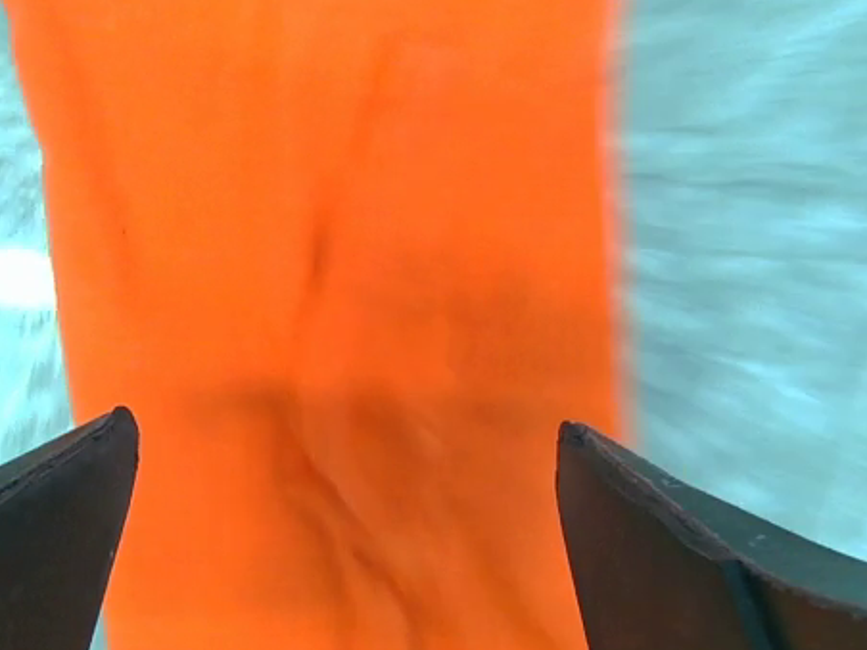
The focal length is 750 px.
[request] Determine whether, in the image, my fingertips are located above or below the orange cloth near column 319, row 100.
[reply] Below
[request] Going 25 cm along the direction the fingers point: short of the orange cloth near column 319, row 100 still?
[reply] Nope
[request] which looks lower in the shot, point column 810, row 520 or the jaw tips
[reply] Point column 810, row 520
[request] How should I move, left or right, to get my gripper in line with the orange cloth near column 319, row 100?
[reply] left
